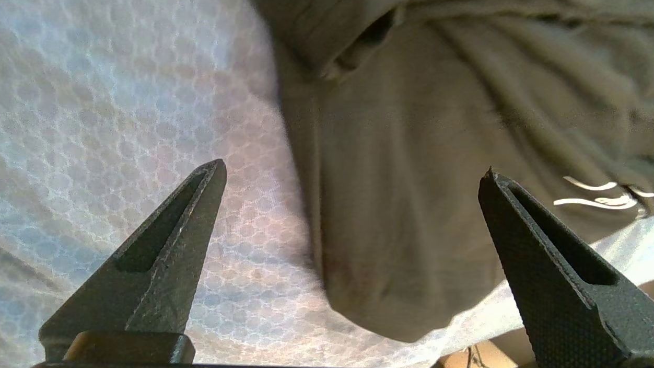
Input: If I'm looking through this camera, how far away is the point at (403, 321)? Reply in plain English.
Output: It's roughly 205mm from the lens.
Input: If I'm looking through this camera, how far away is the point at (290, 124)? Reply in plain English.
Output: It's roughly 141mm from the lens.
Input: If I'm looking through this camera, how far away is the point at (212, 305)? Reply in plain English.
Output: It's roughly 155mm from the lens.
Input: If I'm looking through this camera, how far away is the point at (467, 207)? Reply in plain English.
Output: It's roughly 195mm from the lens.
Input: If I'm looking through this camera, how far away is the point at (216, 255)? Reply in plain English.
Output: It's roughly 151mm from the lens.
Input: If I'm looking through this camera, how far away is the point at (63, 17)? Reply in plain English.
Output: It's roughly 107mm from the lens.
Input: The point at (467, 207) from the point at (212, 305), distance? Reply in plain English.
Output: About 146mm apart.
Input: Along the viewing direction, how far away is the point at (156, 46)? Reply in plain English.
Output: About 116mm from the camera.
